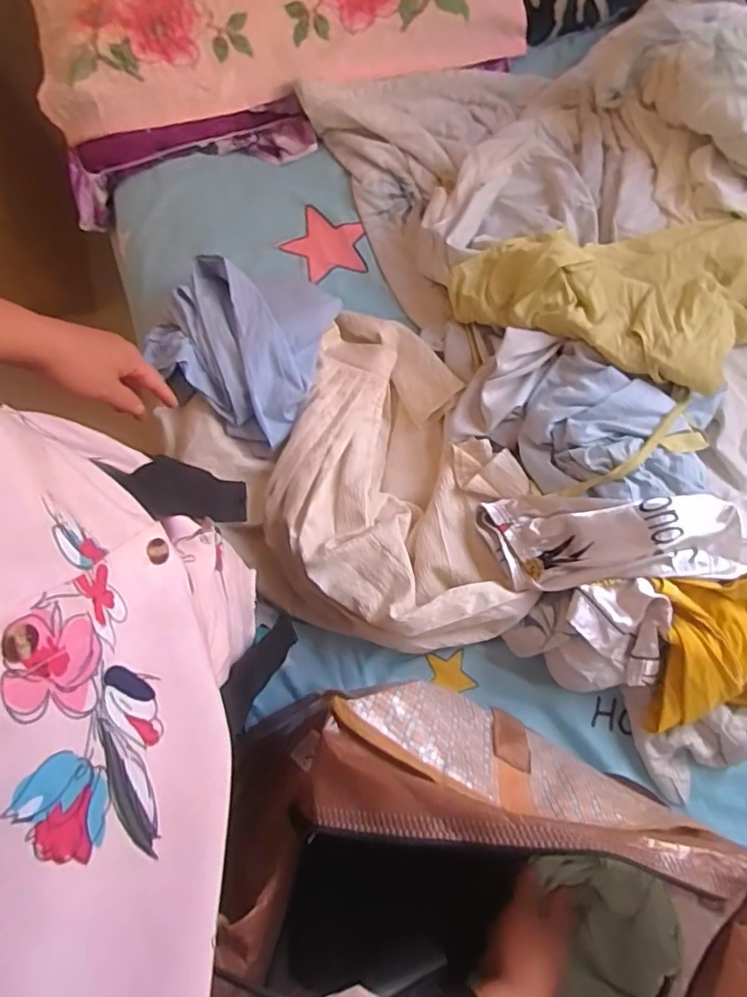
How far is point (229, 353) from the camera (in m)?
0.765
